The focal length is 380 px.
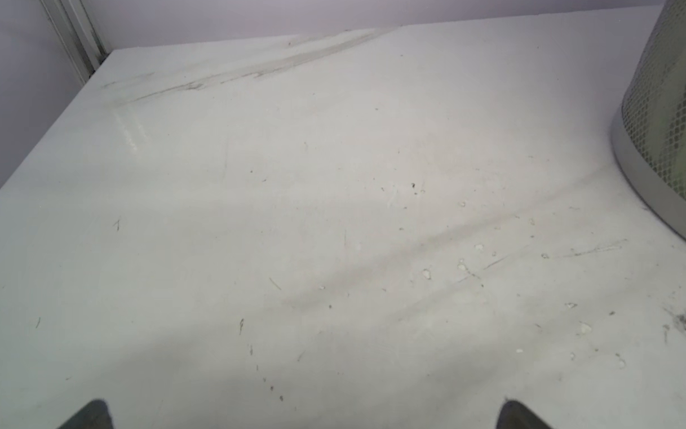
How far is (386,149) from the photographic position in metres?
0.268

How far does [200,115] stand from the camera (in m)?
0.307

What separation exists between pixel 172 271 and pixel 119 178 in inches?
3.97

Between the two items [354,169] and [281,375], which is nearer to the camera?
[281,375]

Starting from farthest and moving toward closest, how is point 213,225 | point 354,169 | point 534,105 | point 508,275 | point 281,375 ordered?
point 534,105 → point 354,169 → point 213,225 → point 508,275 → point 281,375

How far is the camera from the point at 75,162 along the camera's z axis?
27.5 cm

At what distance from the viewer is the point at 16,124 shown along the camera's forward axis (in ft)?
0.981

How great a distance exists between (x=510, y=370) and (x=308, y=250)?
4.31 inches

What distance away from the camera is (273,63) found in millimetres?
357

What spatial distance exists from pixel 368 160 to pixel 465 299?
0.356 ft

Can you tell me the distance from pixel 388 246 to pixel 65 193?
0.747 feet

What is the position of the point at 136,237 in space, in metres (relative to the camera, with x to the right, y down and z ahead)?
(-0.129, 0.013, 0.225)

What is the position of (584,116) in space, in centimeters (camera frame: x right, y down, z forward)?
(16.5, -6.3, 28.0)

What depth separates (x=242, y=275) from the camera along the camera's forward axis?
0.671 ft

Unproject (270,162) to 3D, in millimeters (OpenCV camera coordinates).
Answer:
(-53, -34, 264)

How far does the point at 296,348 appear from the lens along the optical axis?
0.583 feet

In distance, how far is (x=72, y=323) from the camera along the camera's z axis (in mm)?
189

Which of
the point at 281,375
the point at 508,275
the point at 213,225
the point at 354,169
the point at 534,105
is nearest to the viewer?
the point at 281,375

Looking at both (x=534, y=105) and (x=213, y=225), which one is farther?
(x=534, y=105)

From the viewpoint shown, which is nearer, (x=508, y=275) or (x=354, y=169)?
(x=508, y=275)

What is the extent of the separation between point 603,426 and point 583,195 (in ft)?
0.399

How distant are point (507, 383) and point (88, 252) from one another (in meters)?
0.233

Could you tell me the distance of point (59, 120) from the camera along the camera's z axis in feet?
1.030
